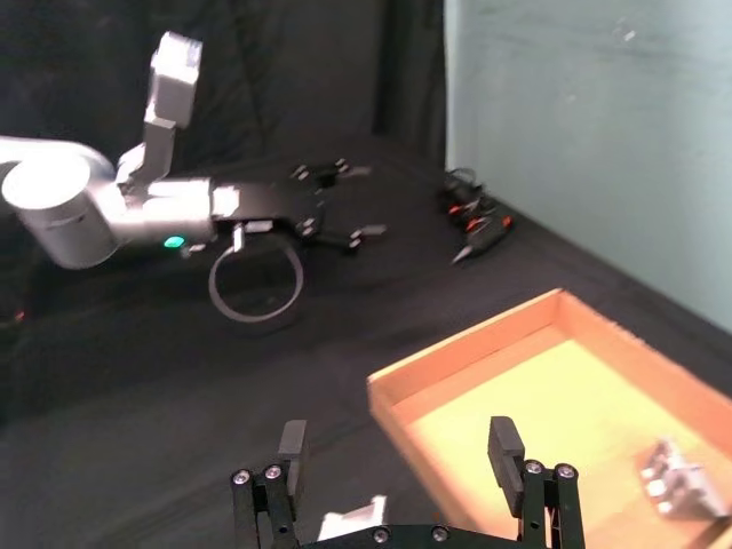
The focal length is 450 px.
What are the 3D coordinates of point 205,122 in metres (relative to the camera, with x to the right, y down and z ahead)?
(-0.296, -0.283, 0.829)

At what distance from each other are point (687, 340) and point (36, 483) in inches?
21.32

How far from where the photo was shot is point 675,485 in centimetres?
27.8

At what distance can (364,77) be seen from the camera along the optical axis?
91.2 centimetres

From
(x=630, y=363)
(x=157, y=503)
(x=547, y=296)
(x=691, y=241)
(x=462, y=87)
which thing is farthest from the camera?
(x=462, y=87)

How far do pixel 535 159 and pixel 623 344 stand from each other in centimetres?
64.6

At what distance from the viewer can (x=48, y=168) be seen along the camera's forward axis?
1.134ft

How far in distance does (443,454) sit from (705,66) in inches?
25.10

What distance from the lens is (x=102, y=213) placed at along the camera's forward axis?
36.0cm

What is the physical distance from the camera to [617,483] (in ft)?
0.987

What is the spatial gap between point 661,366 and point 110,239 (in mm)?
455

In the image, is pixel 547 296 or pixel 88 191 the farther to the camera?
pixel 547 296

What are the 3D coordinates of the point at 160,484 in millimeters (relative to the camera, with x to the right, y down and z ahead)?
(-143, 146, 312)

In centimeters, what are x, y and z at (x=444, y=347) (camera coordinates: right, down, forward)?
(6.3, 5.7, 35.9)

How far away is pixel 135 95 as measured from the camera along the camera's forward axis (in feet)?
2.495

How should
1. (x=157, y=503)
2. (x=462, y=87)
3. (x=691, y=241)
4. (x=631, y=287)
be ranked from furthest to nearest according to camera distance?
1. (x=462, y=87)
2. (x=691, y=241)
3. (x=631, y=287)
4. (x=157, y=503)

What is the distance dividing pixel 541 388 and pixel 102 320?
423mm

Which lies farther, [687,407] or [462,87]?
[462,87]

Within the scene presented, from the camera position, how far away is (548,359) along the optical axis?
394mm

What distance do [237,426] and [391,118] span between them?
32.78 inches

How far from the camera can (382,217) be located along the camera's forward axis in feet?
2.002

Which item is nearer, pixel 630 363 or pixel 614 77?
pixel 630 363

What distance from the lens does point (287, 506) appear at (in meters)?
0.123
